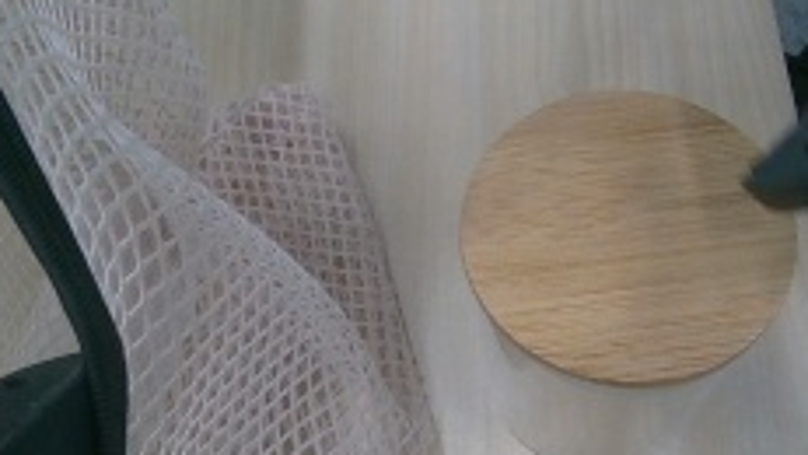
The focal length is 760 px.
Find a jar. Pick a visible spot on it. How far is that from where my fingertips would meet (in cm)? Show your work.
Where the fingertips would meet: at (485, 369), depth ≈ 11.2 cm
Jar: at (627, 236), depth ≈ 15.3 cm
Forward = object depth - fingertip depth = 15.3 - 11.2 = 4.1 cm
Right of the fingertips ≈ 3.3 cm
Down from the fingertips ≈ -2.4 cm
Straight-line distance = √(forward² + right² + down²) = √(4.1² + 3.3² + (-2.4)²) = 5.8 cm
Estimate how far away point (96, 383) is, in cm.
8.2
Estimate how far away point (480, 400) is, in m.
0.23
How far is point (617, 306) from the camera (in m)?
0.15
